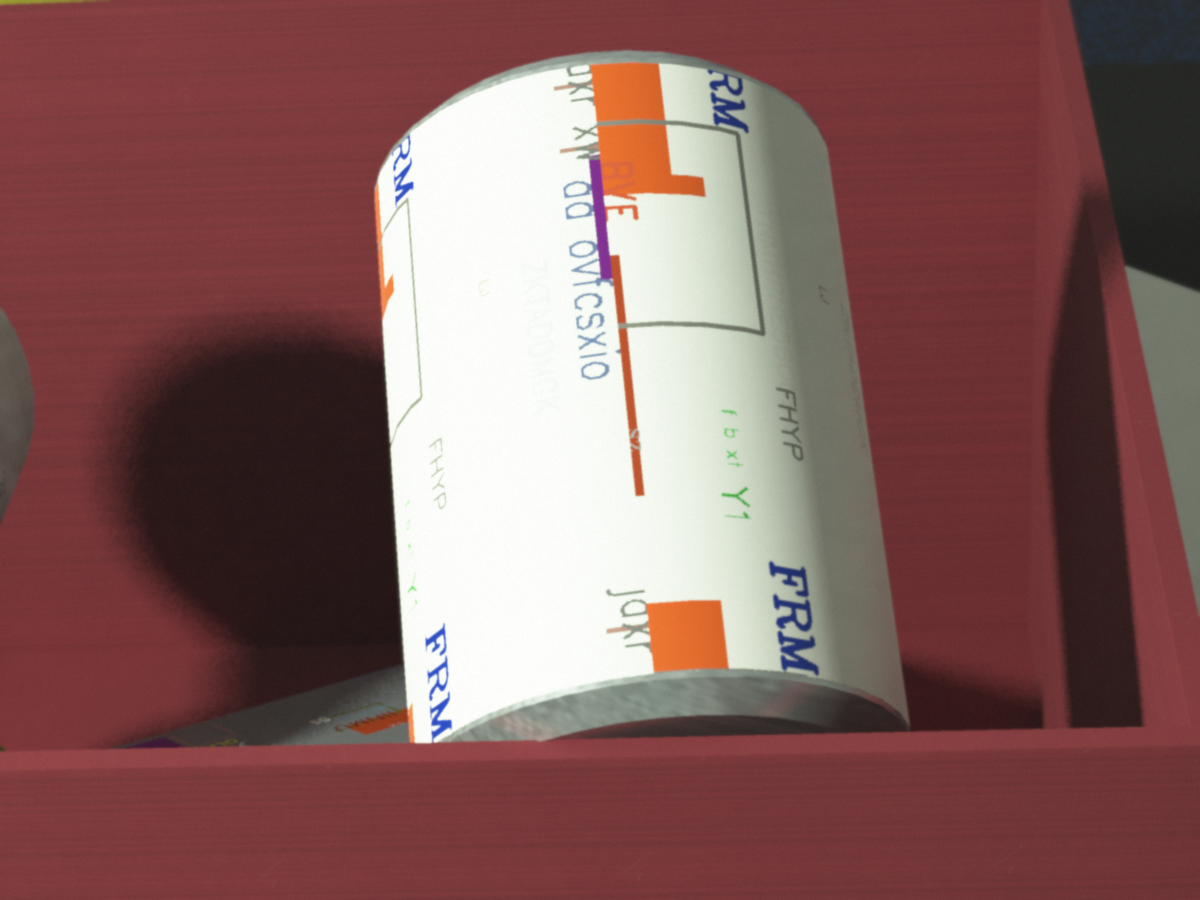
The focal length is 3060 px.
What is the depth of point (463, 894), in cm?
43.6
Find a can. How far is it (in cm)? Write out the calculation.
Position in the image: (628, 414)
Endpoints: (389, 415), (860, 384)
Apparent size = √((860 - 389)² + (415 - 384)²) = 472 px
Physical size ≈ 7.2 cm
Distance from the camera = focal length · physical size / apparent size = 3060 · 7.2 / 472 = 46.7 cm
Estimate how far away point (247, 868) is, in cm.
43.5
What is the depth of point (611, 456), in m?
0.43
